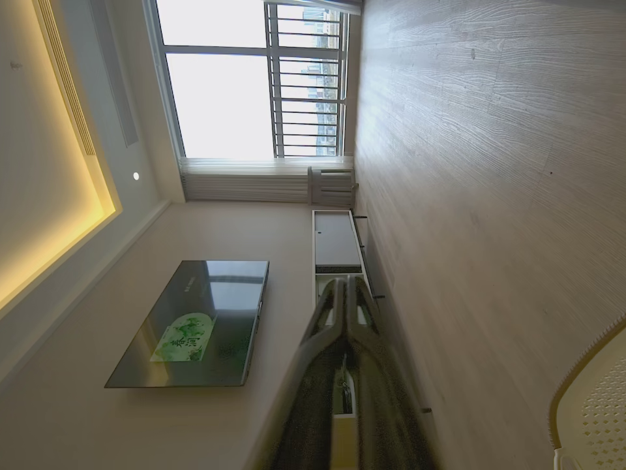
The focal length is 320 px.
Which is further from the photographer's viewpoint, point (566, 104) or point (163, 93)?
point (163, 93)

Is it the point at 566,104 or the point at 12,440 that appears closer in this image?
the point at 566,104

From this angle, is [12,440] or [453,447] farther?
[12,440]

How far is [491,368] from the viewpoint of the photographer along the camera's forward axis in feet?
2.886

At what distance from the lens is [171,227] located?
11.764ft

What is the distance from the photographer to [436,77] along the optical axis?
121.7 cm

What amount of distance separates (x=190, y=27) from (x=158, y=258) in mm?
2542

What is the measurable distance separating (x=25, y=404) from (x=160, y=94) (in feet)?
9.594

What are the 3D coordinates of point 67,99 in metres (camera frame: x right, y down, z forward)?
(-2.027, -1.122, 2.799)

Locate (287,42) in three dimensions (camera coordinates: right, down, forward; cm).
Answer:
(-26.9, -209.8, 353.5)

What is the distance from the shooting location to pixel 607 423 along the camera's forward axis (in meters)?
0.372

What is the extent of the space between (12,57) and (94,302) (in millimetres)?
1861

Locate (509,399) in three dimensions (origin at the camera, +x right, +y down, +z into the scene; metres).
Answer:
(0.512, 0.431, 0.790)

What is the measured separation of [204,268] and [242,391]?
3.890 feet

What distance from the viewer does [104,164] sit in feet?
10.101

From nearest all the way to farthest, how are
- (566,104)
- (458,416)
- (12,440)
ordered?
(566,104), (458,416), (12,440)

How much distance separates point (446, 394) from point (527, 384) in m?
0.575

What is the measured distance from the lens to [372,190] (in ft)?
8.770

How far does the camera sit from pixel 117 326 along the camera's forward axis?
2382 millimetres

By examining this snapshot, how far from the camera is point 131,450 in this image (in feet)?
5.383

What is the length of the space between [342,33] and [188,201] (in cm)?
261.5

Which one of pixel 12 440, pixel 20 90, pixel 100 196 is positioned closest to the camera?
pixel 12 440

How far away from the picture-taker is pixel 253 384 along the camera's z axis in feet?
6.234
